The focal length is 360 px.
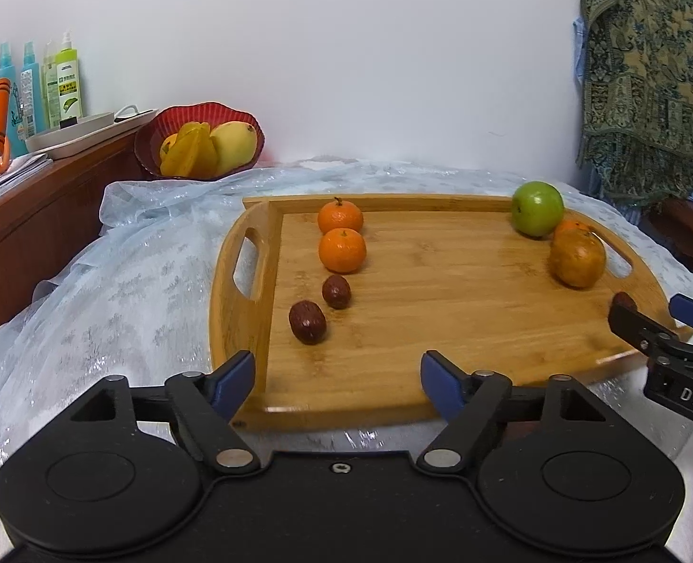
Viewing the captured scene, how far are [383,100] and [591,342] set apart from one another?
1.933ft

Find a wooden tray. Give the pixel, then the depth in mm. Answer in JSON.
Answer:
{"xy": [437, 332], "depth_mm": 227}

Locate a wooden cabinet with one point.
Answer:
(33,217)

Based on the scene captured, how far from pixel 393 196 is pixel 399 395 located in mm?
254

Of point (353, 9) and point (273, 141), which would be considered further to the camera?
point (273, 141)

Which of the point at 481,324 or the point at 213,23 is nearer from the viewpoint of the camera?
the point at 481,324

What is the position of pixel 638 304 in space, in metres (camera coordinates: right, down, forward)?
(0.259, 0.023, 0.234)

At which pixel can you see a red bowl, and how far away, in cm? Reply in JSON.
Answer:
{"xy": [150, 137], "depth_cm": 49.0}

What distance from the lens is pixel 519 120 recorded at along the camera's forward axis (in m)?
0.651

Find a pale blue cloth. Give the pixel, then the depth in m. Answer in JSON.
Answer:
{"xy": [129, 293], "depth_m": 0.269}

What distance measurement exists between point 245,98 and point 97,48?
387 millimetres

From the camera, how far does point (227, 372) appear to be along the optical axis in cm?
11.0

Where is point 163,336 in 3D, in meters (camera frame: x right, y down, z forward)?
(-0.130, 0.040, 0.228)

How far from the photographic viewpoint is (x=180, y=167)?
451mm

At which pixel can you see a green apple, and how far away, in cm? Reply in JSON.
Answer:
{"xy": [538, 208], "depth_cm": 31.2}

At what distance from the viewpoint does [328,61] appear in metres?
0.581

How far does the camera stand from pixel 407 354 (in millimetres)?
211

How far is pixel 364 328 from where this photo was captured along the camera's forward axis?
228 mm

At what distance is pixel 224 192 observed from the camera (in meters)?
0.421

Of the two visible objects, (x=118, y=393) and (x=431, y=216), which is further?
(x=431, y=216)

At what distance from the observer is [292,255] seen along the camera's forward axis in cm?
29.9

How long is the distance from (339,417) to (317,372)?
0.040m
